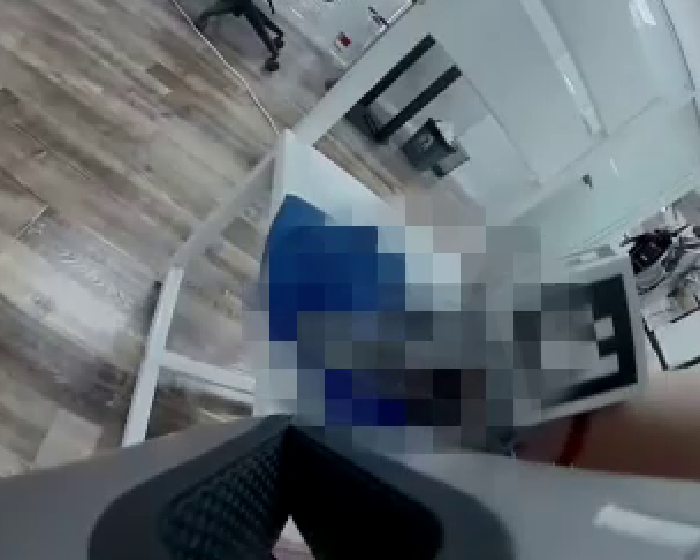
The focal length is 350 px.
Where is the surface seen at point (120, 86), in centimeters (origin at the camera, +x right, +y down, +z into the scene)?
(-62.5, -53.9, 74.1)

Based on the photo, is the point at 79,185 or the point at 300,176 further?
the point at 79,185

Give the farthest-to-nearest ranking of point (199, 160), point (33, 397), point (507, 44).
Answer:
1. point (199, 160)
2. point (33, 397)
3. point (507, 44)

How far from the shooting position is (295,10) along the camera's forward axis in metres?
2.121

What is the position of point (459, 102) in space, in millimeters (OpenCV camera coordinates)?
(923, -1406, 2587)

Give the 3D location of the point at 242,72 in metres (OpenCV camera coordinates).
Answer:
(-0.436, -0.889, 1.274)

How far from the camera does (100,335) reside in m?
0.497

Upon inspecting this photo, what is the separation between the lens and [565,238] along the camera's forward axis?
11.771ft

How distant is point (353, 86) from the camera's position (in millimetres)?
354

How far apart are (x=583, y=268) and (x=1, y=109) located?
3.139 feet

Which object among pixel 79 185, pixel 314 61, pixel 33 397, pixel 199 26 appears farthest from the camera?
pixel 314 61

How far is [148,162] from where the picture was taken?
0.722 meters

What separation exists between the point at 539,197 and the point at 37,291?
2.760ft

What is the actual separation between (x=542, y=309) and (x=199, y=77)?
1299mm

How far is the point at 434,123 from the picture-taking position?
2247 mm

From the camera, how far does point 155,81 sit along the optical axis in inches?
33.53

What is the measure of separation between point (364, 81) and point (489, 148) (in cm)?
295.3

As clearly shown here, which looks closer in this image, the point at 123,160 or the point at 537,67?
the point at 537,67

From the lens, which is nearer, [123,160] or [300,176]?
[300,176]

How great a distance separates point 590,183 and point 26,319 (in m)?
4.121

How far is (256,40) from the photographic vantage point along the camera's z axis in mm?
1568

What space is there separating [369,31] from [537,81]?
2.465 metres

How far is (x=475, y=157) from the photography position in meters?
2.943
